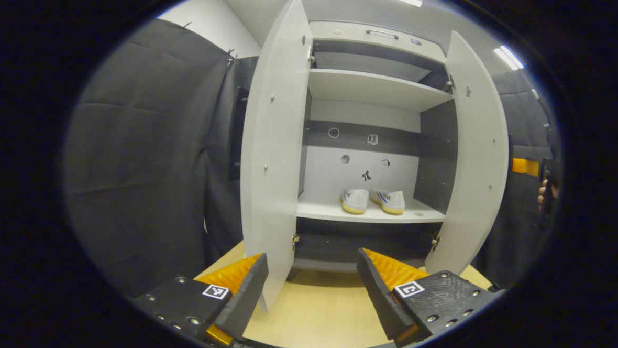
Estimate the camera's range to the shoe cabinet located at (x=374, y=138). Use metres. It's about 0.669 m away.
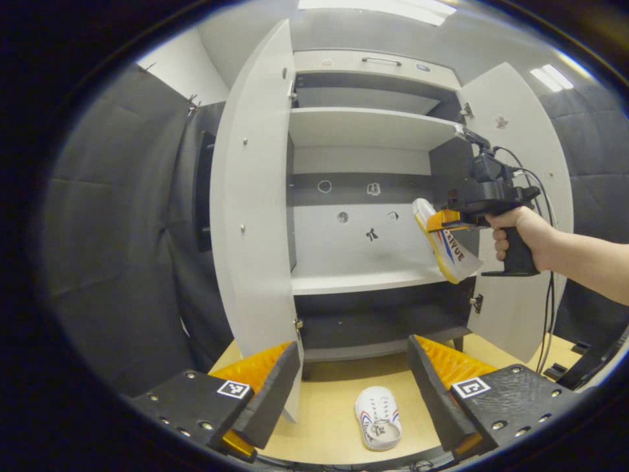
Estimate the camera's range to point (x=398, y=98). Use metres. It's about 0.486 m away.
